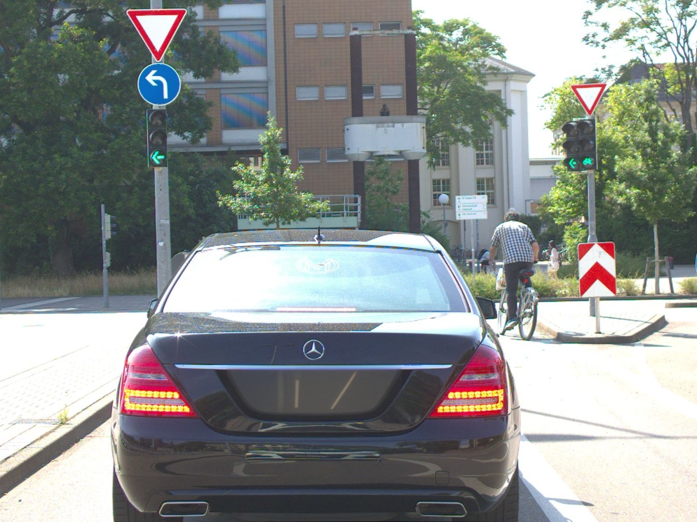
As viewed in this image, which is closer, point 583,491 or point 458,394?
point 458,394

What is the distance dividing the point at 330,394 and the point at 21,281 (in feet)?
186

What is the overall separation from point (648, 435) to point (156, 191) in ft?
165

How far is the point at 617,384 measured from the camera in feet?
49.4

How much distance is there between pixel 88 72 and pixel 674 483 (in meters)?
51.2

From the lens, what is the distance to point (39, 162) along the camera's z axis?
5786cm

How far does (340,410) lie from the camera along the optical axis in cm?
600

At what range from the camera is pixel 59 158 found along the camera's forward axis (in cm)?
5883

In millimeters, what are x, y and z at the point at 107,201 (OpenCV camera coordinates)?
(-9659, -2375, 60024)

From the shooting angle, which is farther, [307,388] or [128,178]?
[128,178]

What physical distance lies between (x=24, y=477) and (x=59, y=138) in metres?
52.6

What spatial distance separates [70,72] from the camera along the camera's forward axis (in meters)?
58.0

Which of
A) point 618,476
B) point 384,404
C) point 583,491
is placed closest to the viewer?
point 384,404

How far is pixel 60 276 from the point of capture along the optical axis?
63.9 m

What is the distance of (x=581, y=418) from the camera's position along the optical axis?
40.9ft

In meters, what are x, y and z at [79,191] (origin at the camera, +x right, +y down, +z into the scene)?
(-10.53, -2.72, 58.66)

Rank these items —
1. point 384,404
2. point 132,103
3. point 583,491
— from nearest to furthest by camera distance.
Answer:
point 384,404
point 583,491
point 132,103

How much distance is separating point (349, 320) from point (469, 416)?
72 cm

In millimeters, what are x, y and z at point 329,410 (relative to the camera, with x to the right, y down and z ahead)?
(-77, 598, 6011)

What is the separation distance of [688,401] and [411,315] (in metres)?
7.69

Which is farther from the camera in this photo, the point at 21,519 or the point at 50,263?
the point at 50,263

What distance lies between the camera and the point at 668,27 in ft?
260

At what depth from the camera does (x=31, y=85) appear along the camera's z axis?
5855 cm
